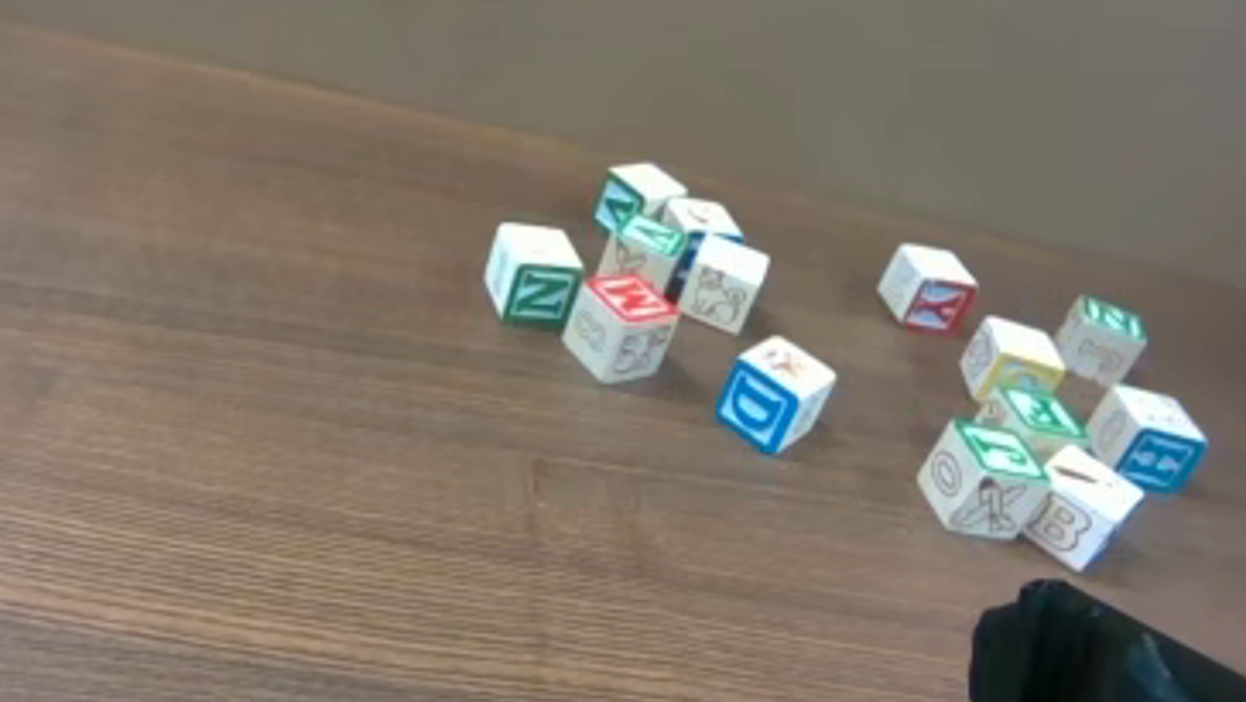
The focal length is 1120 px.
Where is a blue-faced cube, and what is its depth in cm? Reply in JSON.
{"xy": [778, 388], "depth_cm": 41.6}
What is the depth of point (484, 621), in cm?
32.0
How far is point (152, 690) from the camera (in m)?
0.28
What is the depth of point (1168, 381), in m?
0.55
